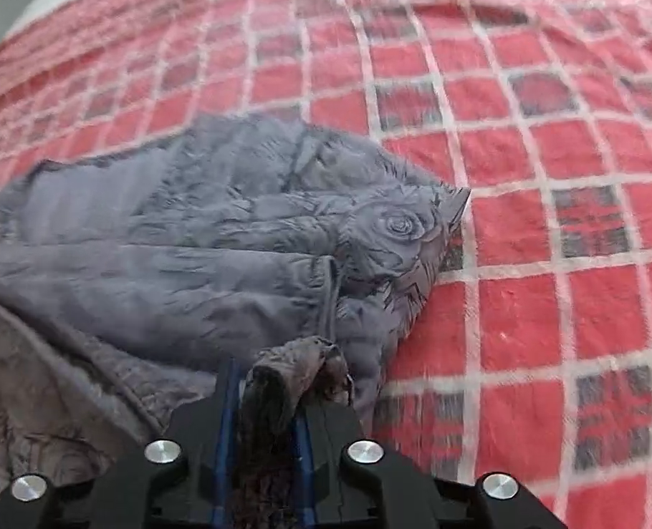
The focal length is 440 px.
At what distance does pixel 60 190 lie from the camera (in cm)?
30.4

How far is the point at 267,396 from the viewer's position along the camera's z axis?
104 millimetres

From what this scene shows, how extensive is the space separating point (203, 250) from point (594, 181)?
8.51 inches

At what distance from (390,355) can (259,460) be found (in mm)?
86

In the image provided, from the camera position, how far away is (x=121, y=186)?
0.286m

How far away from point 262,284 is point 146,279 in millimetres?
58

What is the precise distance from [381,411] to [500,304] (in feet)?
0.241

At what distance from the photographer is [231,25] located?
0.377m

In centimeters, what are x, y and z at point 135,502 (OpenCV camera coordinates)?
(-3.0, 4.0, 6.0)

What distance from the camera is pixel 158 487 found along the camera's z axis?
0.221 feet

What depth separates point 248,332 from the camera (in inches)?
6.90

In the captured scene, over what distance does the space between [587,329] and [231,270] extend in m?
0.168

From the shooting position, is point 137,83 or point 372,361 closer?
point 372,361

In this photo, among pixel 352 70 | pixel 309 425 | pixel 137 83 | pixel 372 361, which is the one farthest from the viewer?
pixel 137 83

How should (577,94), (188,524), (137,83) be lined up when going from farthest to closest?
(137,83) → (577,94) → (188,524)

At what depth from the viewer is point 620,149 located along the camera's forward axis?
21.8 centimetres

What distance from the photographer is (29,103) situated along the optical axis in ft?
1.439

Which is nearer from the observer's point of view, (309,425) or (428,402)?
(309,425)

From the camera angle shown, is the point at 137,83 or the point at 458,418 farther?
the point at 137,83

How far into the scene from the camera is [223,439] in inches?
3.30

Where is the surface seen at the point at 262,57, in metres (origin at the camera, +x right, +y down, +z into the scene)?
(-0.049, -0.172, 0.334)

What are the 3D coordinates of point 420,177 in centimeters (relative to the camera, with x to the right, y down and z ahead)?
(5.0, -4.5, 22.6)
